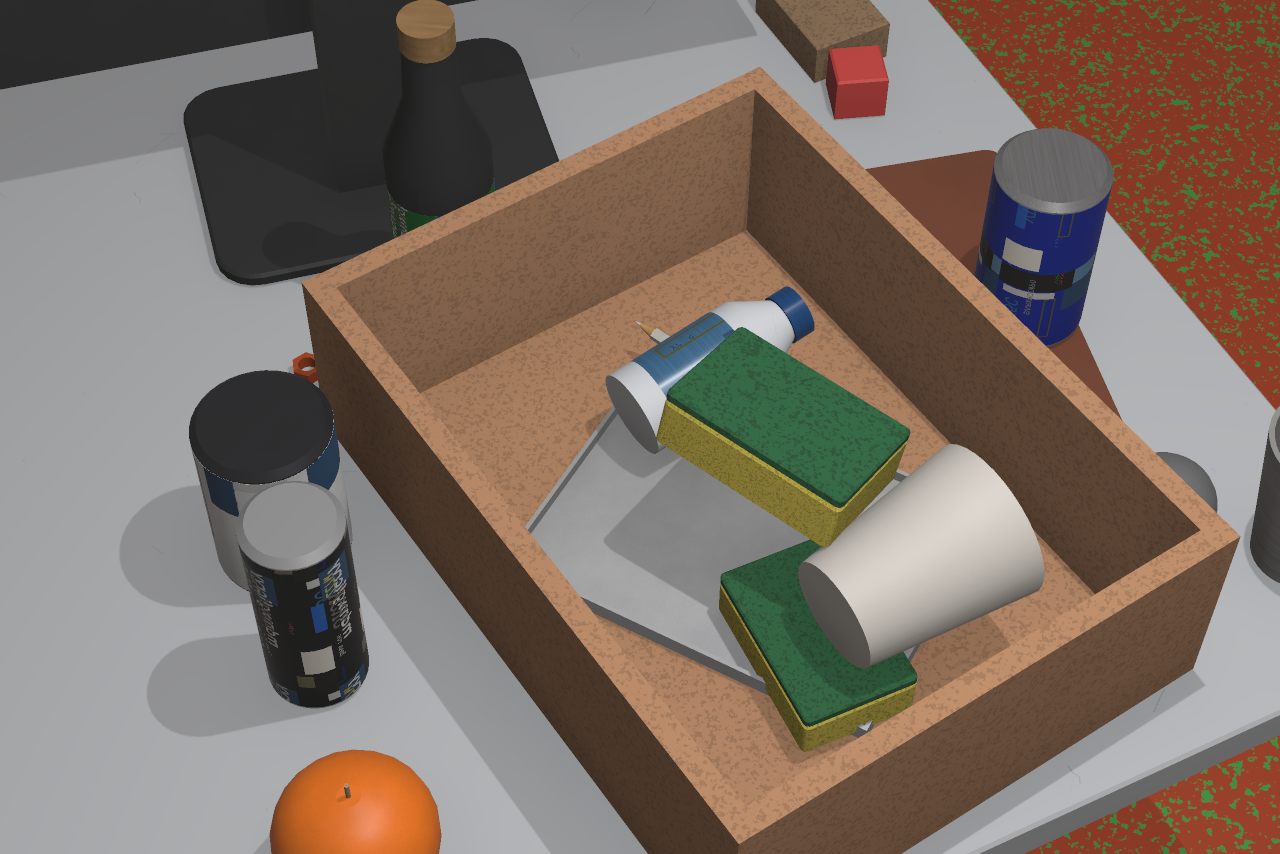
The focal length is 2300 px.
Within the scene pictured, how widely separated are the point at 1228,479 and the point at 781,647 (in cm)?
29.5

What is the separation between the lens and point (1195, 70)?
2.405 meters

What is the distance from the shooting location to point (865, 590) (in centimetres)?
112.3

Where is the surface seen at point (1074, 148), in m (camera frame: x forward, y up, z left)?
(1.280, 0.155, -0.242)

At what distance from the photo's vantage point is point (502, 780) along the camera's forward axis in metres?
1.170

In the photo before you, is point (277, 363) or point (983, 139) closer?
point (277, 363)

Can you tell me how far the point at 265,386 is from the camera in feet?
3.897

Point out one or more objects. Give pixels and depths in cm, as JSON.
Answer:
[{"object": "cup", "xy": [923, 560], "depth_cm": 112.7}, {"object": "sponge", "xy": [805, 654], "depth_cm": 117.2}]

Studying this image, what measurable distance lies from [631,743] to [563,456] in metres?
0.252

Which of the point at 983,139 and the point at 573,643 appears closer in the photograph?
the point at 573,643

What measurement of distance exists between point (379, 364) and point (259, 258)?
0.226m

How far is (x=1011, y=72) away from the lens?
7.880 feet

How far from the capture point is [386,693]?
1202 millimetres

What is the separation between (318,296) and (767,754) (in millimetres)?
336

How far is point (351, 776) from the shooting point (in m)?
1.086

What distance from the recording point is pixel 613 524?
4.139 ft

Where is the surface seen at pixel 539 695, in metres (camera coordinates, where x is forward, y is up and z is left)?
(1.183, -0.138, 0.052)

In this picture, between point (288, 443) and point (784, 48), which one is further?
point (784, 48)
